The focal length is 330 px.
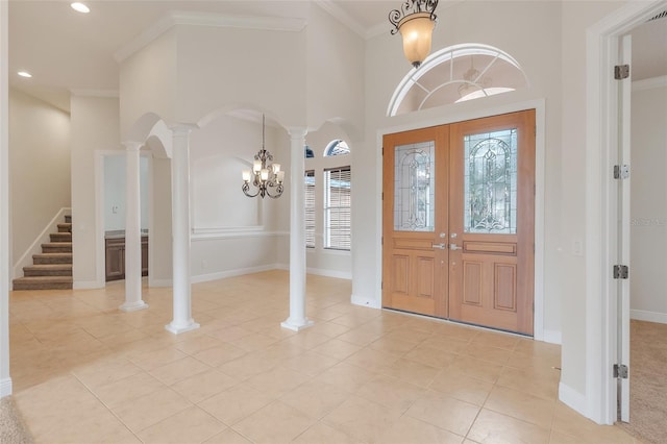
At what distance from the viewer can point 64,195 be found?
24.0 ft

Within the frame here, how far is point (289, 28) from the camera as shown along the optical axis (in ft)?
12.8

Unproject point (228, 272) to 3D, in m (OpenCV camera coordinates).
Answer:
(-2.30, 1.11, 7.25)

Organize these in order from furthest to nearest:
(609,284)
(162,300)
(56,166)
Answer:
(56,166) → (162,300) → (609,284)

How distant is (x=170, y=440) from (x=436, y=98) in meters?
4.41

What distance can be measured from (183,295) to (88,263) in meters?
3.53

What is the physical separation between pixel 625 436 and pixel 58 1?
6198mm

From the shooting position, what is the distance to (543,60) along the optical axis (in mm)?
3480

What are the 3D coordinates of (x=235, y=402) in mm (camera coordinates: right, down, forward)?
(-720, 1323, 2416)

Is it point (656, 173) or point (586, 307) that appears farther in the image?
point (656, 173)

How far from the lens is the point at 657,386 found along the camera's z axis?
2682 mm

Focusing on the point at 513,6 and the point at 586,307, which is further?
the point at 513,6

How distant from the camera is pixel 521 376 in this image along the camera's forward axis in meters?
2.80

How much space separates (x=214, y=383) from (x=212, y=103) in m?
3.00

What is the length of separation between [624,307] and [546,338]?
1.56 meters

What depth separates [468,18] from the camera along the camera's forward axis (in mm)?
3951

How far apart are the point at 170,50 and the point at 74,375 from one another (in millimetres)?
3515

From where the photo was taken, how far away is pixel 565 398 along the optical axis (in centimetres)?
240

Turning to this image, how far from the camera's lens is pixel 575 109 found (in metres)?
2.35

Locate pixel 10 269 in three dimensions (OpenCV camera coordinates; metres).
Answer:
(-5.98, 0.88, 6.12)

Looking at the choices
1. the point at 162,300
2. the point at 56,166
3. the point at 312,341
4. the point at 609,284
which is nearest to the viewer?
the point at 609,284

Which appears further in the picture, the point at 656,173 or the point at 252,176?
the point at 252,176

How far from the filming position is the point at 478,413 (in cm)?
229
